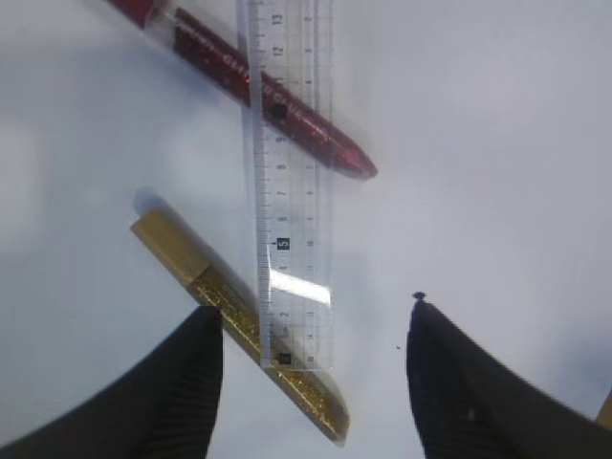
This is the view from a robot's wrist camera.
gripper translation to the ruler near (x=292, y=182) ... Left by 0 in, up by 1 in, forward by 3 in.
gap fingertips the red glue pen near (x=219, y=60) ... 4 in.
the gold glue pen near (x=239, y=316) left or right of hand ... Left.
